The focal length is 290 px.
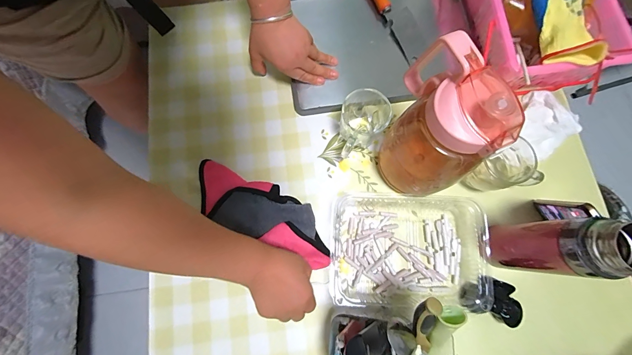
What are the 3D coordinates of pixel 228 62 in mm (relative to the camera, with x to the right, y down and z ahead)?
(-163, -216, 550)

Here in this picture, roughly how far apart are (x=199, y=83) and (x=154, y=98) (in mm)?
86

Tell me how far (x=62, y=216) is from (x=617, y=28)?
0.764m

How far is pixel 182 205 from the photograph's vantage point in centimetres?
32.0

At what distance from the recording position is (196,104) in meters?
0.534

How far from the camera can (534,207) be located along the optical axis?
49.0 centimetres

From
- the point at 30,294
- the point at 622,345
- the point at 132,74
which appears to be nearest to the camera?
the point at 622,345

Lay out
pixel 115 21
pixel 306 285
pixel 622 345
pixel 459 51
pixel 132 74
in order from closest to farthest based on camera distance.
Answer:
pixel 459 51
pixel 306 285
pixel 622 345
pixel 115 21
pixel 132 74

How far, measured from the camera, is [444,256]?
1.533 feet

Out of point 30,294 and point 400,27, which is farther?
point 30,294

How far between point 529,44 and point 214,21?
1.870 ft

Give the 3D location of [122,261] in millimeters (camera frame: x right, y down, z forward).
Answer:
(-179, 78, 272)

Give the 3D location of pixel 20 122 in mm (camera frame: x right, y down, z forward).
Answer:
(-199, -37, 198)

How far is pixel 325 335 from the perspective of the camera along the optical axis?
449 mm

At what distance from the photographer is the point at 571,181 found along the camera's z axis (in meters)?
0.539

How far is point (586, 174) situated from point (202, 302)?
684mm

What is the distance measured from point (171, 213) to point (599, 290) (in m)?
0.646

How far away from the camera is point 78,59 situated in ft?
1.566

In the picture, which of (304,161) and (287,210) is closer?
(287,210)

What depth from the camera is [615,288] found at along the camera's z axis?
0.473 meters

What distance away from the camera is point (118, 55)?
0.542m

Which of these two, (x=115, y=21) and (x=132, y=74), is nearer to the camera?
(x=115, y=21)

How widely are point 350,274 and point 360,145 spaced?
0.216 meters
